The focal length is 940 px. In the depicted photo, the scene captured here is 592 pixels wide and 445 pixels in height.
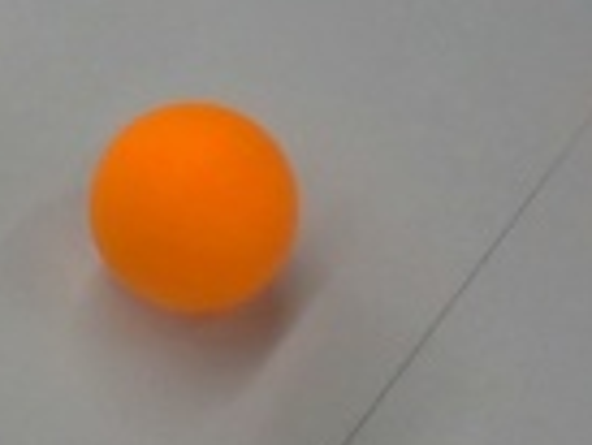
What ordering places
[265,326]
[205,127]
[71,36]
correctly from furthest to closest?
[71,36], [265,326], [205,127]

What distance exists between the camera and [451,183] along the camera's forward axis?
21.9cm

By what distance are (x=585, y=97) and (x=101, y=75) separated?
0.120m

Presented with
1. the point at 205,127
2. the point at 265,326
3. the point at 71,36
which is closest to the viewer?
the point at 205,127

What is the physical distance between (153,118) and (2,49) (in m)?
0.074

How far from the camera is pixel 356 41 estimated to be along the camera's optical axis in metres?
0.242

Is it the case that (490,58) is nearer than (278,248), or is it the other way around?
(278,248)

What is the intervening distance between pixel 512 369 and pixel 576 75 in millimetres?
90

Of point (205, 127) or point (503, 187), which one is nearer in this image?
point (205, 127)

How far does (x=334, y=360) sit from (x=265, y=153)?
4.5 cm

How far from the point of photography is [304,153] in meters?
0.219

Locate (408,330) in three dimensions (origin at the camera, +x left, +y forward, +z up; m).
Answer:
(-0.023, 0.194, -0.023)

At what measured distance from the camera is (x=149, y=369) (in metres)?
0.183

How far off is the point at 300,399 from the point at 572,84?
0.377 feet

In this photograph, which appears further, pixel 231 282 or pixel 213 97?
pixel 213 97

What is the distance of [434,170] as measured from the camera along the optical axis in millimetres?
221

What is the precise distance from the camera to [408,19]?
0.818 ft

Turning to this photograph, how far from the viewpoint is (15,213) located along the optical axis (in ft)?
0.656

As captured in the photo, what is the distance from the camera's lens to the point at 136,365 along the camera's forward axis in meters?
0.183

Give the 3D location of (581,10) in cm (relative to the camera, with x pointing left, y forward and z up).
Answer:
(-7.7, 25.9, 5.7)

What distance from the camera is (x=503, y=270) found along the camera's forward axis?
8.11 inches

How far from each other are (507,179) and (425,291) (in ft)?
0.128

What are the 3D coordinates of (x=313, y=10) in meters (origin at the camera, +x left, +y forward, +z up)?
(-0.004, 0.247, 0.054)
